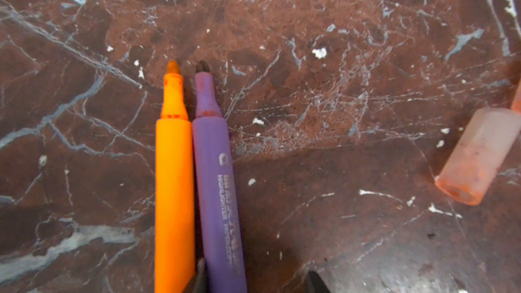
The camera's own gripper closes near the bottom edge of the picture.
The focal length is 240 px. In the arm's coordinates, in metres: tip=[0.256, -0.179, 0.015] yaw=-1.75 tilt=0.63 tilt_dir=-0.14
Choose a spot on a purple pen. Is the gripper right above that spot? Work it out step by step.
Purple pen: pixel (214, 165)
Spot straight below the gripper: (254, 280)
Gap right in the image ≈ -0.016 m
Gap up in the image ≈ 0.045 m
Image right, in the arm's axes = (cos(yaw), sin(yaw)) = (cos(-1.75), sin(-1.75)) = (-0.178, -0.984)
Image up, in the arm's axes = (-sin(yaw), cos(yaw)) = (0.984, -0.178)
Move = gap right · image right + gap up · image up = -0.016 · (-0.178, -0.984) + 0.045 · (0.984, -0.178) = (0.047, 0.008) m
Target = tip + move = (0.256, -0.179) + (0.047, 0.008) = (0.303, -0.171) m
Distance to move = √(0.047² + 0.008²) = 0.048 m
Lined up (within 0.02 m)? 0.048 ≥ 0.02, so no
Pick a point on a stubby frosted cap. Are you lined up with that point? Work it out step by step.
Stubby frosted cap: pixel (478, 154)
Spot straight below the gripper: (254, 280)
Gap right in the image ≈ 0.087 m
Gap up in the image ≈ 0.047 m
Image right, in the arm's axes = (cos(yaw), sin(yaw)) = (cos(-1.75), sin(-1.75)) = (-0.178, -0.984)
Image up, in the arm's axes = (-sin(yaw), cos(yaw)) = (0.984, -0.178)
Move = gap right · image right + gap up · image up = 0.087 · (-0.178, -0.984) + 0.047 · (0.984, -0.178) = (0.031, -0.094) m
Target = tip + move = (0.256, -0.179) + (0.031, -0.094) = (0.287, -0.273) m
Distance to move = √(0.031² + (-0.094)²) = 0.099 m
Lined up (within 0.02 m)? 0.099 ≥ 0.02, so no
